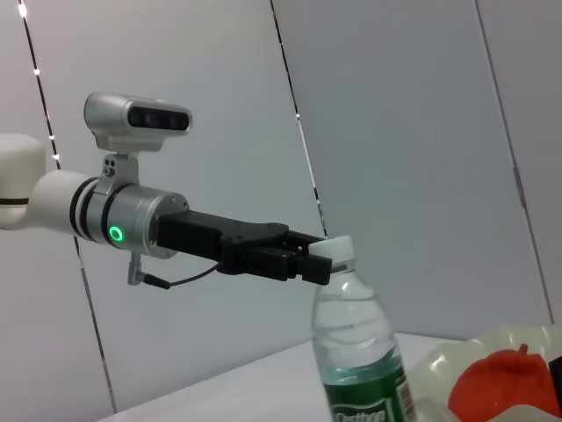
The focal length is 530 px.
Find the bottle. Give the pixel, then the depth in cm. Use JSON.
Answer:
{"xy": [356, 352], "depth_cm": 36.0}

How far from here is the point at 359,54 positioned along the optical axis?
0.767 m

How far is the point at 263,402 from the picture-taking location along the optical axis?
0.653m

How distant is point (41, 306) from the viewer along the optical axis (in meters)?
0.754

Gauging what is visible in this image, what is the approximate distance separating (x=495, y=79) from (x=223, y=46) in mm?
468

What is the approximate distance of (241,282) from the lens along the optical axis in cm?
86.9

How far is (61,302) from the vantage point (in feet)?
2.510

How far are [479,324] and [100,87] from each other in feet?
2.077

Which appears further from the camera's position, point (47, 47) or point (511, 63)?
point (47, 47)

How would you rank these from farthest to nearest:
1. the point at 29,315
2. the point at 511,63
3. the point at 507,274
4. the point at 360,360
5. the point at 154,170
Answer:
the point at 154,170 > the point at 29,315 > the point at 507,274 > the point at 511,63 > the point at 360,360

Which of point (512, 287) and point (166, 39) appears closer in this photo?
point (512, 287)

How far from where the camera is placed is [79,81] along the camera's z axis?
0.796 metres

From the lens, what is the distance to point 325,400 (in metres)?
0.611

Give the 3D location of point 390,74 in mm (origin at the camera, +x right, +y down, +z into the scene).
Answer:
(140, -187, 723)

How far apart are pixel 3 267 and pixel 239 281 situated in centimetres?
33.9

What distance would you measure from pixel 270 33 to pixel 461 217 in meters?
0.475

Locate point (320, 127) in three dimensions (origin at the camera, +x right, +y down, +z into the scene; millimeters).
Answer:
(57, -140, 883)

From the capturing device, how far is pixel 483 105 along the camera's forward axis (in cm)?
60.9
